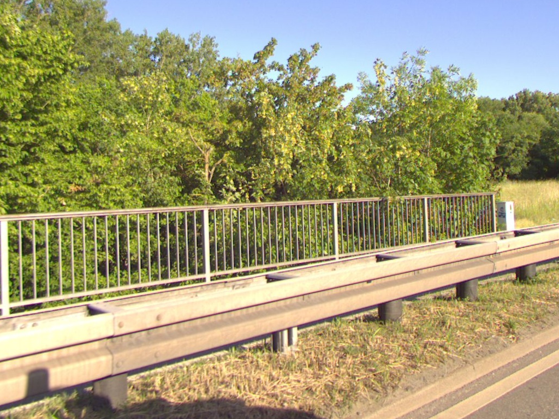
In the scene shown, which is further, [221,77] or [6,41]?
[221,77]

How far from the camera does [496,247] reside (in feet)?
17.6

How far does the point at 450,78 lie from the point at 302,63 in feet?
18.7

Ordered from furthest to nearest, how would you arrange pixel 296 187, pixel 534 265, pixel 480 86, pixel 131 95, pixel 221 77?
pixel 221 77
pixel 131 95
pixel 480 86
pixel 296 187
pixel 534 265

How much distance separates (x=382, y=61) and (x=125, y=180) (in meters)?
6.67

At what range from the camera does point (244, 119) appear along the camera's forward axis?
49.5 feet

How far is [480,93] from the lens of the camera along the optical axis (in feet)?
34.9

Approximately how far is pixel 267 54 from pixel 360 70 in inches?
171

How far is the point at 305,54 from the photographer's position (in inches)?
613

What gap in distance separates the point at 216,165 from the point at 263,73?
3040 mm

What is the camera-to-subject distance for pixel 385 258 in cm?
919

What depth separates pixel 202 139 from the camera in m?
15.1

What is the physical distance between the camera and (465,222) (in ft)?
38.2

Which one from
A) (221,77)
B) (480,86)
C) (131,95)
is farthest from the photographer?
(221,77)

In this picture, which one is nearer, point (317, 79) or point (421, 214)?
point (421, 214)

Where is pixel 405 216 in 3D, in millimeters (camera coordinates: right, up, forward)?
(2201, -105, 9868)

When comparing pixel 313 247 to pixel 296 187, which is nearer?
pixel 313 247

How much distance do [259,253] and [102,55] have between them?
68124 mm

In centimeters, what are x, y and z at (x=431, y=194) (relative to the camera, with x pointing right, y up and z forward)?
(276, 27, 1027)

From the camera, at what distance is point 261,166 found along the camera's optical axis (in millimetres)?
11547

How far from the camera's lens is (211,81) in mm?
14415

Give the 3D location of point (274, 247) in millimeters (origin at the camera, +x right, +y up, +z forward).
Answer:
(-82, -567, 8645)

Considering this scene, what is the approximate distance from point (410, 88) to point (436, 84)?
26.4 inches
